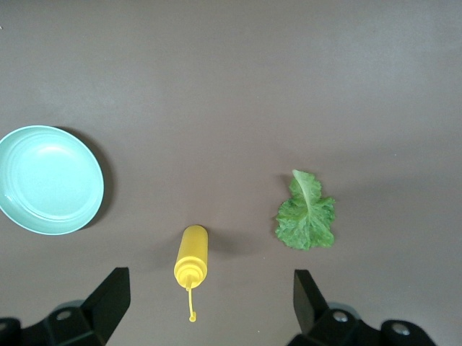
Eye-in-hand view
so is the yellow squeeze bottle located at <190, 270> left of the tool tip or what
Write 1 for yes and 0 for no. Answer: 1
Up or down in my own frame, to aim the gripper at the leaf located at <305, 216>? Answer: down
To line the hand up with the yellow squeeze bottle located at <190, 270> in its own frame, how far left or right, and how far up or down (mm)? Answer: left: 47mm / down: 101mm
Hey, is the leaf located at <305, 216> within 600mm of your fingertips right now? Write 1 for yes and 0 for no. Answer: 1
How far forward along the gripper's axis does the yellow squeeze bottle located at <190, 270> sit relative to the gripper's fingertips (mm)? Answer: 217mm
